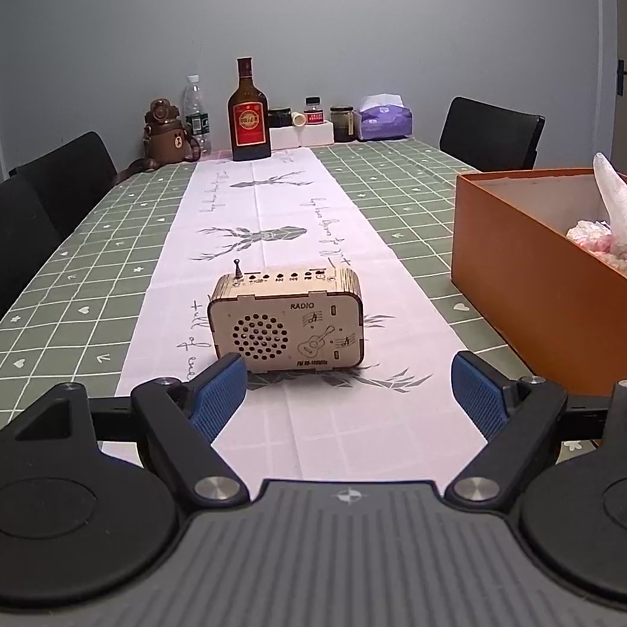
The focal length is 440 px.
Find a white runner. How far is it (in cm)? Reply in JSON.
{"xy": [257, 226], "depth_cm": 63.8}
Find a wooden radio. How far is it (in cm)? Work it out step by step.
Location: (287, 321)
Edges: (208, 317), (363, 317)
Size in the image = 363 − 208 = 155 px
Physical size ≈ 11.6 cm
Depth = focal length × physical size / size in the image = 440 × 11.6 / 155 = 32.9 cm
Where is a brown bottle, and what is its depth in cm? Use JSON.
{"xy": [247, 113], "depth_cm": 100.4}
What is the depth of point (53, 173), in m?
0.691
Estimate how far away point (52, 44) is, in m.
0.933
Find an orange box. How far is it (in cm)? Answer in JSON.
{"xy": [553, 297], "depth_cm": 29.2}
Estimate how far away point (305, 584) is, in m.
0.042
